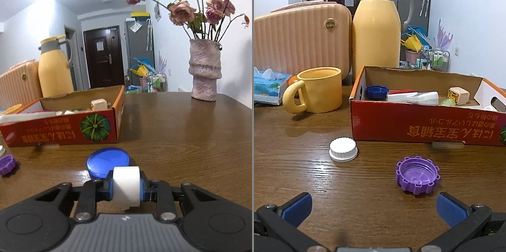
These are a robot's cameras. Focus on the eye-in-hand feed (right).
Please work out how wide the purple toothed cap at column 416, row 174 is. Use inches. About 2 inches across.
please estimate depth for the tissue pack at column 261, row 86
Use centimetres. It's about 39 centimetres away.
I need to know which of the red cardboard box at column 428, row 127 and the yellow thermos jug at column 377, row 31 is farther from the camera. The yellow thermos jug is further.
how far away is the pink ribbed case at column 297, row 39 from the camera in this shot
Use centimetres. It's about 44 centimetres away.
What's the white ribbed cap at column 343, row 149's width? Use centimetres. Somewhere near 4 centimetres.
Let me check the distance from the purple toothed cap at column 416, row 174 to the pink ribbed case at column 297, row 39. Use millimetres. That's roughly 457 millimetres.
